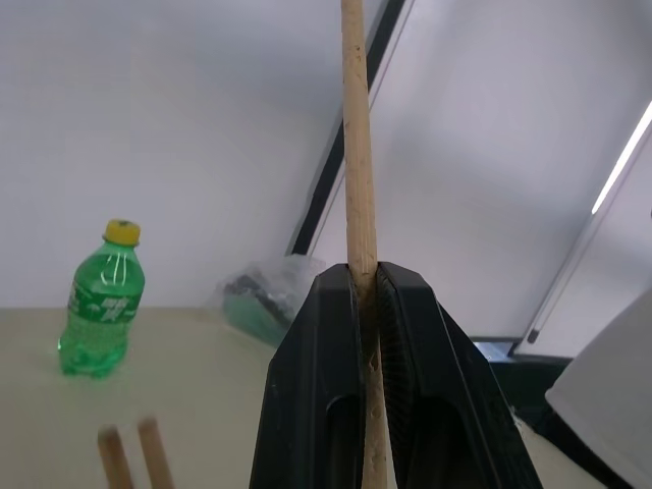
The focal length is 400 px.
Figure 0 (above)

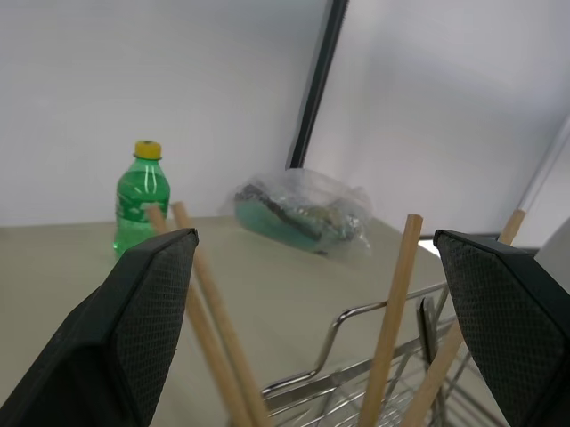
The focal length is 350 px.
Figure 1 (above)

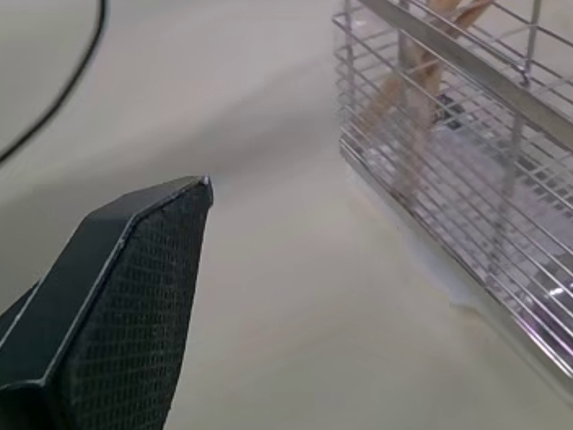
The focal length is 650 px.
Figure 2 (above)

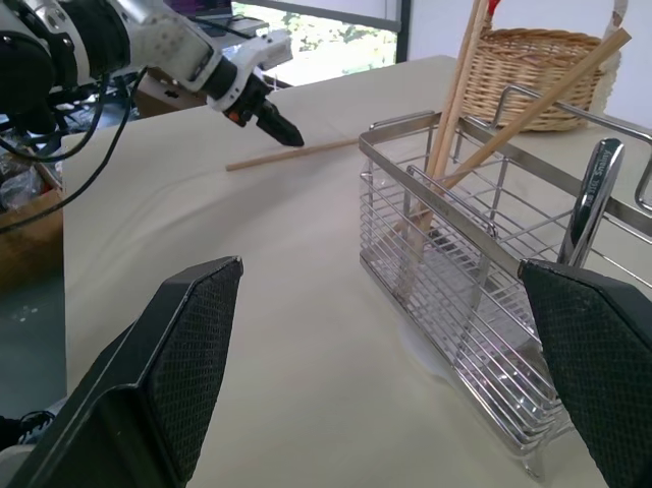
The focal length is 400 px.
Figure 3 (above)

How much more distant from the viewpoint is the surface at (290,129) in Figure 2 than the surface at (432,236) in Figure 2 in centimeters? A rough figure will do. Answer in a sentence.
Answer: Relative to the camera, the surface at (290,129) in Figure 2 is deeper than the surface at (432,236) in Figure 2 by 9 cm.
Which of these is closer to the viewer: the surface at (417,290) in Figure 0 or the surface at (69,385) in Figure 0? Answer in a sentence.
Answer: The surface at (417,290) in Figure 0 and the surface at (69,385) in Figure 0 differ in depth, and the closer of them is the surface at (417,290) in Figure 0.
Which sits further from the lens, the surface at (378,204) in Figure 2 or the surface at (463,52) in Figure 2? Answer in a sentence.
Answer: Seen from the camera, of the surface at (463,52) in Figure 2 and the surface at (378,204) in Figure 2 the further one is the surface at (378,204) in Figure 2.
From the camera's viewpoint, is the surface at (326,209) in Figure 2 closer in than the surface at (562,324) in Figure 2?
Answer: no
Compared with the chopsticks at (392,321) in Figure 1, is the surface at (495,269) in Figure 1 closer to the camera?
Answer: yes
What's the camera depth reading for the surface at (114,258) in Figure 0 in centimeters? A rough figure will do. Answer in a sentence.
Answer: Relative to the camera, the surface at (114,258) in Figure 0 sits at a depth of 38 cm.
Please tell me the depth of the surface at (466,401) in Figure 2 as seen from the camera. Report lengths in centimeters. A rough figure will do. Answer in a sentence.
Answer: The surface at (466,401) in Figure 2 sits 29 cm from the camera.
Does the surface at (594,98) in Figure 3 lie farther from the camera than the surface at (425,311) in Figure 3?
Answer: yes
